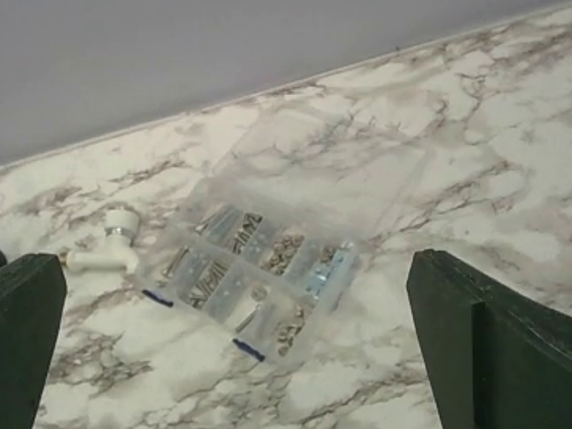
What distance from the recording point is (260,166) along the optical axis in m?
0.710

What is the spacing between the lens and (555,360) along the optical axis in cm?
8.2

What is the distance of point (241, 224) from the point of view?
66.8 cm

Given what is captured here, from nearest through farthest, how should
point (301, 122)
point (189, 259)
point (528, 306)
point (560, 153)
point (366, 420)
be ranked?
point (528, 306), point (366, 420), point (560, 153), point (189, 259), point (301, 122)

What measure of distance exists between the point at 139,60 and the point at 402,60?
0.313 metres

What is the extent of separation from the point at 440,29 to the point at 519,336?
2.278ft

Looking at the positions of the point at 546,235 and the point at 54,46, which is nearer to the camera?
the point at 546,235

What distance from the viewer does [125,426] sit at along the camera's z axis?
1.950ft

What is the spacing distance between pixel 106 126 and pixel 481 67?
1.565 feet

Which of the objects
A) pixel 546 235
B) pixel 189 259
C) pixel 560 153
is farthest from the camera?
pixel 189 259

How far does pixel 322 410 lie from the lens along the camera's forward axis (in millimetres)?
548

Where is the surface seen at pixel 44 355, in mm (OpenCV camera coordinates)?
(-54, 31, 136)

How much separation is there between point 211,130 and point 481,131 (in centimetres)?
31.8

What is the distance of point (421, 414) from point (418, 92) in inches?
13.86

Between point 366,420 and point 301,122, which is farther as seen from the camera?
point 301,122

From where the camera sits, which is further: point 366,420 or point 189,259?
point 189,259

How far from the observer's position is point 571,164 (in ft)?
1.964

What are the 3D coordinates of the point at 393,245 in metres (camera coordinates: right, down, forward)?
(0.104, 0.029, 0.611)

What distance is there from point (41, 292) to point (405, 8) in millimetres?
646

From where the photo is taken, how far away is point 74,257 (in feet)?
2.280

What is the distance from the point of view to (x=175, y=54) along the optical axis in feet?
2.370

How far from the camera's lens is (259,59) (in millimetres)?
739

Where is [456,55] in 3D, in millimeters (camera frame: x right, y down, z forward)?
(195, -182, 711)
